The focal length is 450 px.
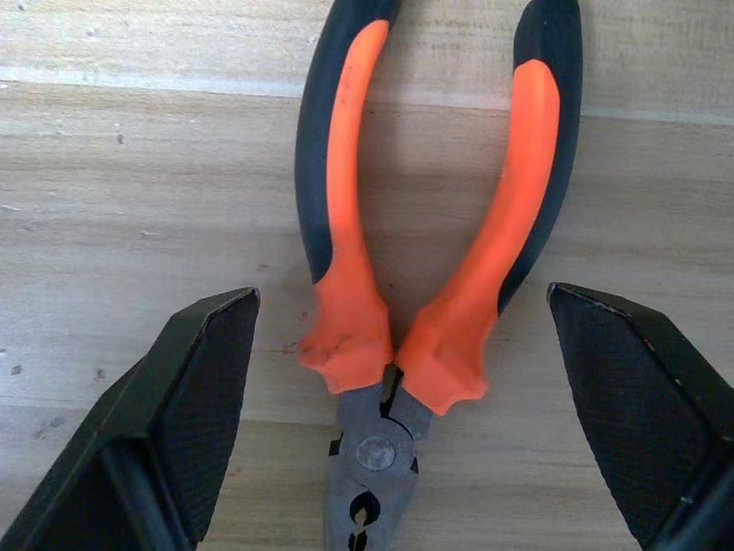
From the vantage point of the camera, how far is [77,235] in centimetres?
11.1

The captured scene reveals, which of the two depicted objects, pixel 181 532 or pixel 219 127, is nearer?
pixel 181 532

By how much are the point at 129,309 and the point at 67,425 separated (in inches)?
1.50

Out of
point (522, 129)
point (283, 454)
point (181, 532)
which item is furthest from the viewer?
point (283, 454)

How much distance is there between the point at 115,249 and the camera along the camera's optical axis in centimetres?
11.1

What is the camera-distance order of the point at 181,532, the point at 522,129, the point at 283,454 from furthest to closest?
the point at 283,454
the point at 522,129
the point at 181,532

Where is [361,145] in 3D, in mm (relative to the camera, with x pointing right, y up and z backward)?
(0, 30, -104)

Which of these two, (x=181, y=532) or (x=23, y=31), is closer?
(x=181, y=532)

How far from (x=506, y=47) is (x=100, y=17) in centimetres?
9.3

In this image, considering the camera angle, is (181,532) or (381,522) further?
(381,522)

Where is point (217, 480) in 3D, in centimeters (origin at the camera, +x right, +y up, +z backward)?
(-2.4, -3.4, -7.5)

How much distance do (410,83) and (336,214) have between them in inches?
1.46

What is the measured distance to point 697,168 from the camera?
0.359 ft

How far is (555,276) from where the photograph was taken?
0.367 ft

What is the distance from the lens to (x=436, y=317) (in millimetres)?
99

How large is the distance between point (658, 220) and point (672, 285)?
0.02m

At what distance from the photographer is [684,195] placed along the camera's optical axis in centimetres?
11.0

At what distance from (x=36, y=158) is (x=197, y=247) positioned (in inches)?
1.70

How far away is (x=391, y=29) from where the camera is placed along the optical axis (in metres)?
0.10

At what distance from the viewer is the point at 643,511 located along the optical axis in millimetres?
69

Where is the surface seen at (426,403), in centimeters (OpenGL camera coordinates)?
(1.5, -2.9, -10.1)

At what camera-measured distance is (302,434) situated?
120mm
